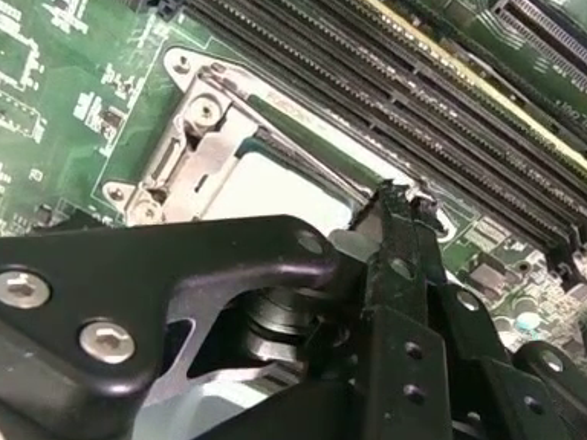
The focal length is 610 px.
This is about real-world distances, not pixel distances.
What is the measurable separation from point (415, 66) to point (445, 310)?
0.074 meters

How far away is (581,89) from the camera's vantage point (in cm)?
15.9

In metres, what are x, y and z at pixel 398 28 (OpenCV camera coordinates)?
(0.027, -0.049, 0.157)

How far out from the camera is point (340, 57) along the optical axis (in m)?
0.163

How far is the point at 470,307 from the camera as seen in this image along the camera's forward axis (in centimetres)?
11.8

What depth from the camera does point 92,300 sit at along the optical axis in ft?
0.251

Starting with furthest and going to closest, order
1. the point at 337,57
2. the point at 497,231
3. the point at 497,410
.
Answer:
the point at 497,231 > the point at 337,57 > the point at 497,410

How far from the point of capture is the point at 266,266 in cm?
10.0

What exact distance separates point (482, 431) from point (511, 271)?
4.79 inches

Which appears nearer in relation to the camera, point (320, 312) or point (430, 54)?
point (320, 312)

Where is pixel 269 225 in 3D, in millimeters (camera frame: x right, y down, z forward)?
(-4, 1, 109)

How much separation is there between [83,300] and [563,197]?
14.9 centimetres

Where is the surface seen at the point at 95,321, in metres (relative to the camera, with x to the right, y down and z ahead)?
(-0.023, 0.012, 0.074)

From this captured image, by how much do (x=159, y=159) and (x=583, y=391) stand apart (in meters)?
0.139

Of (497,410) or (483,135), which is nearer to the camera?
(497,410)

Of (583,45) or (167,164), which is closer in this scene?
(583,45)

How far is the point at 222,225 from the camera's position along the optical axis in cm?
10.3

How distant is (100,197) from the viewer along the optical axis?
215mm

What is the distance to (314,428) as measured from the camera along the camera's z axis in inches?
2.99

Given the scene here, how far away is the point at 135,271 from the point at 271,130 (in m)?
0.102

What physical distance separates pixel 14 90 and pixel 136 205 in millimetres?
49

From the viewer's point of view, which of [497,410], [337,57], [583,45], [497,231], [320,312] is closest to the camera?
[497,410]

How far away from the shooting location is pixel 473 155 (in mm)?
174
